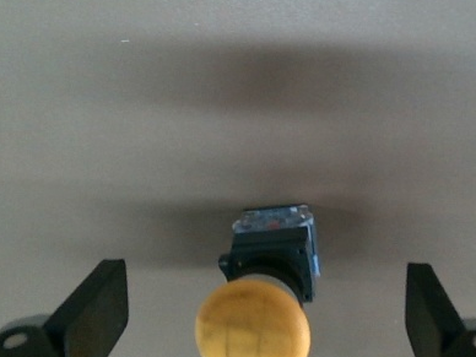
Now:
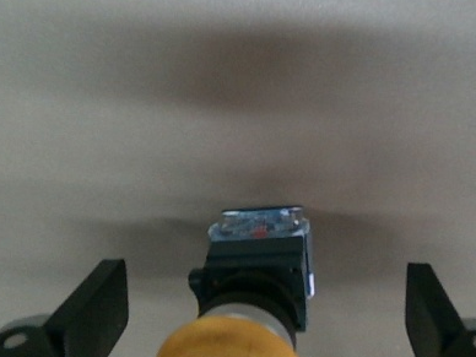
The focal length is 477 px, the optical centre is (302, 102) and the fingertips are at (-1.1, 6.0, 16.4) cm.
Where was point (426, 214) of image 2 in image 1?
[411, 204]
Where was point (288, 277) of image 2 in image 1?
[296, 258]
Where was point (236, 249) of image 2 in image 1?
[254, 238]
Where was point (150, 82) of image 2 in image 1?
[175, 96]
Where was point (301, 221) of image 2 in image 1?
[306, 215]
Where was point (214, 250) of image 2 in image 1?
[237, 240]
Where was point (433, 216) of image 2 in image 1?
[418, 206]
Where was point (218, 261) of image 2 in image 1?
[241, 248]
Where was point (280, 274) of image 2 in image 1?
[289, 255]
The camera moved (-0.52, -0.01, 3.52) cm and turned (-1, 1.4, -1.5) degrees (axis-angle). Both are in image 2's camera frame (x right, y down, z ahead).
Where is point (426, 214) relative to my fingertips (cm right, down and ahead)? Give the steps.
Match in image 1: (411, 204)
Lens distortion: small
With the camera's turn undone = (411, 204) rotated by (1, -1.4, 1.5) degrees = (396, 197)
Shift in x = 396 - 426 = -30 px
Pixels from centre = 396 - 302 = 94 px
Depth = (focal length × move right - pixels from centre × move ahead) / shift = (477 × (-0.52) - 94 × 3.52) / (-30) = (-248.04 - 330.88) / (-30) = -578.92 / (-30) = 19.3 cm
Right of the camera = (x - centre x) × depth / focal length = (426 - 302) × 19.3 / 477 = 5.0 cm
Down from the camera = (y - centre y) × depth / focal length = (214 - 102) × 19.3 / 477 = 4.5 cm
Offset = (right, down, depth) - fingertips = (5.0, 4.5, 19.3) - (-1.1, 6.0, 16.4) = (6.1, -1.5, 2.9) cm
Between the fingers? no
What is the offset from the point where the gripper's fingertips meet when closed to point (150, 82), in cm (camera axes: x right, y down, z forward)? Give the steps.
Match in image 1: (175, 96)
Lens distortion: small
With the camera's turn undone = (175, 96) rotated by (1, -1.4, 1.5) degrees = (163, 84)
Shift in x = 163 - 150 = 13 px
Pixels from centre = 163 - 302 = -139 px
Depth = (focal length × move right - pixels from centre × move ahead) / shift = (477 × (-0.52) - (-139) × 3.52) / 13 = (-248.04 - (-489.28)) / 13 = 241.24 / 13 = 18.6 cm
Right of the camera = (x - centre x) × depth / focal length = (150 - 302) × 18.6 / 477 = -5.9 cm
Down from the camera = (y - centre y) × depth / focal length = (82 - 102) × 18.6 / 477 = -0.8 cm
Offset = (right, down, depth) - fingertips = (-5.9, -0.8, 18.6) - (-1.1, 6.0, 16.4) = (-4.8, -6.8, 2.2) cm
Between the fingers? no
